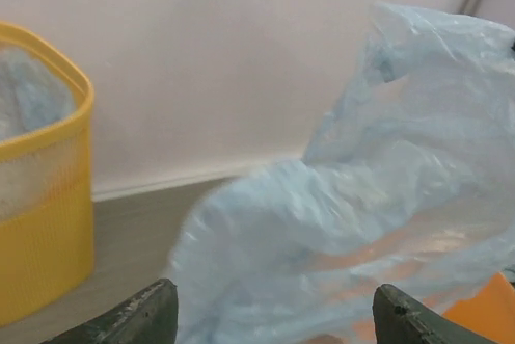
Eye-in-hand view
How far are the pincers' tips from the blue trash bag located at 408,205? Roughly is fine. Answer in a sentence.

The blue trash bag located at 408,205 is located 0.15 m from the end effector's fingertips.

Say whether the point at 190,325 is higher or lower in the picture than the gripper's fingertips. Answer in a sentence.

In the picture, the point at 190,325 appears lower than the gripper's fingertips.

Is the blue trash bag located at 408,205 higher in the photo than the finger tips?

Yes.

